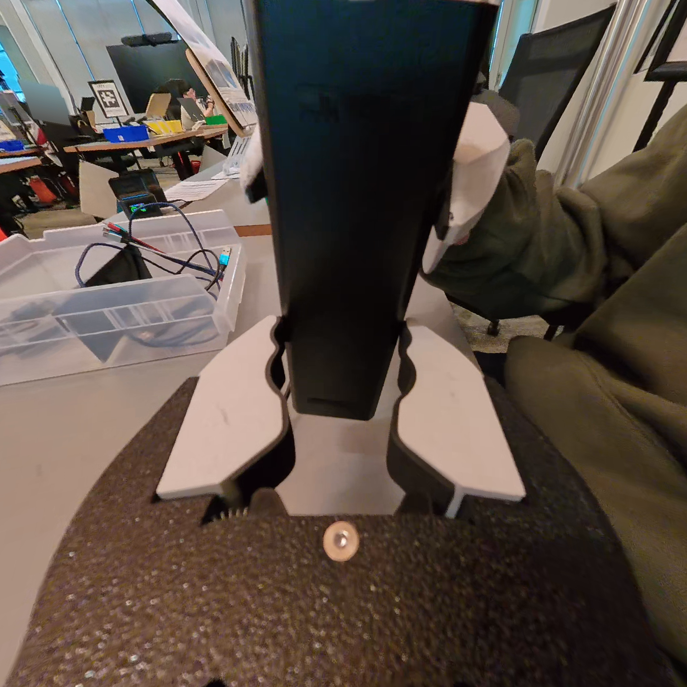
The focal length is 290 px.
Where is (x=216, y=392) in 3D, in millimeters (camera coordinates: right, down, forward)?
(-37, 14, 85)

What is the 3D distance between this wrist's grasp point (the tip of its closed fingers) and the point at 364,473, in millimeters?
132

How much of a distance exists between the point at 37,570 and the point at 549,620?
286 millimetres

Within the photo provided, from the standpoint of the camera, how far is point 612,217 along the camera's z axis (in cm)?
26.8

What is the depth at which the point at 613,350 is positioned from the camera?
23.6 cm

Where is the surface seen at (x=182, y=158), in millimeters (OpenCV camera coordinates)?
(-1935, -2223, 3467)

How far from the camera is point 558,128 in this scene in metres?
3.014

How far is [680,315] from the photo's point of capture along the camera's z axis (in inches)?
7.74

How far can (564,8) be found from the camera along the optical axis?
2612 mm

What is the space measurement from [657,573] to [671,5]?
90.4cm

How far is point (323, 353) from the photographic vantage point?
12.4 centimetres

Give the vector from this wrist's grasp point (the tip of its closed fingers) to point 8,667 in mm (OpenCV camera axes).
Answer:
(-176, 181, 9)

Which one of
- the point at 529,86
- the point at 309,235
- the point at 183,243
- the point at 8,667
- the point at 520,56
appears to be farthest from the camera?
the point at 520,56

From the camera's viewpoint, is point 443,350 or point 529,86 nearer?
point 443,350

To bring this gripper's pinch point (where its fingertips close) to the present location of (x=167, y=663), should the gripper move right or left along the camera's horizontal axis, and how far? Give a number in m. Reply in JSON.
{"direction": "left", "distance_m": 0.022}

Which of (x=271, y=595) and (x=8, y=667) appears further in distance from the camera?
(x=8, y=667)

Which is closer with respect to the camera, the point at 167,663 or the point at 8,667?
the point at 167,663

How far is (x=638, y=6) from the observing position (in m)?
2.263

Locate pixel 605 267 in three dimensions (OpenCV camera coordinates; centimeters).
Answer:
(25.4, -7.3, 27.9)

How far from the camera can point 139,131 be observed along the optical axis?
2.591 metres

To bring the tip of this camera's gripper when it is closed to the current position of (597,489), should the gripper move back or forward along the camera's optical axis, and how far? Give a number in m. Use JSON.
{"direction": "forward", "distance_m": 0.036}

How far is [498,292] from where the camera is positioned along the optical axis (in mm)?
285

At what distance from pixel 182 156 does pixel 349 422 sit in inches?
173.70

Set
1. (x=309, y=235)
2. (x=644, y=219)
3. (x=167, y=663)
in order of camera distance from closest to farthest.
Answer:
(x=167, y=663) → (x=309, y=235) → (x=644, y=219)

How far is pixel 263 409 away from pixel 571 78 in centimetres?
130.5

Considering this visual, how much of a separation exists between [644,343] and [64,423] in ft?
1.628

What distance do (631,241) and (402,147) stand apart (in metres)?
0.308
